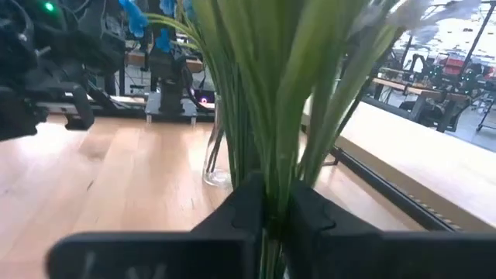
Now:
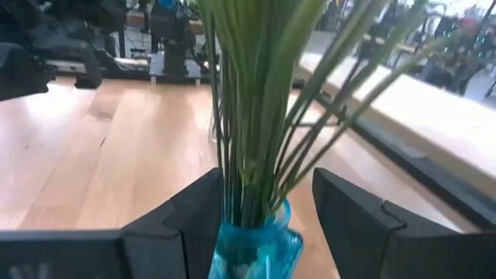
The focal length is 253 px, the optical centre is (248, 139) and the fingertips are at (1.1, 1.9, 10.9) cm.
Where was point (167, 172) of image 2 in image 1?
[157, 216]
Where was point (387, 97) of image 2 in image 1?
[379, 135]
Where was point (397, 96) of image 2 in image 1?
[388, 134]
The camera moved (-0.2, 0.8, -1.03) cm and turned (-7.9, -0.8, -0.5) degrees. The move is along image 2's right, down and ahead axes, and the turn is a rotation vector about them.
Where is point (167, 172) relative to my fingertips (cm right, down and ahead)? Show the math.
In image 1: (157, 216)
Lens distortion: small
Corrected for the turn = (157, 216) rotated by (7.9, 0.8, 0.5) degrees = (163, 178)
Parallax in y = 178 - 172 = 6 px, too small to triangulate
Depth by eye: about 33.1 cm
Right of the camera = (x - centre x) * depth / focal length = (167 - 248) * 33.1 / 253 = -10.6 cm
Down from the camera = (y - centre y) * depth / focal length = (172 - 139) * 33.1 / 253 = 4.3 cm
Offset = (right, down, depth) - fingertips = (-10.6, 4.3, 33.1) - (1.1, 1.9, 10.9) = (-11.7, 2.4, 22.2) cm
Between the fingers? no
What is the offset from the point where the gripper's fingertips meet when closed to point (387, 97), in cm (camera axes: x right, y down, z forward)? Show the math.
In image 1: (379, 135)
Lens distortion: small
Corrected for the turn = (379, 135) rotated by (7.9, 0.8, 0.5) degrees = (385, 101)
Parallax in y = 101 - 97 = 4 px, too small to triangulate
Depth by eye: about 27.1 cm
Right of the camera: about 15.1 cm
Down from the camera: about -4.5 cm
Offset = (right, down, depth) - fingertips = (15.1, -4.5, 27.1) - (1.1, 1.9, 10.9) = (14.0, -6.4, 16.2) cm
Between the fingers? no
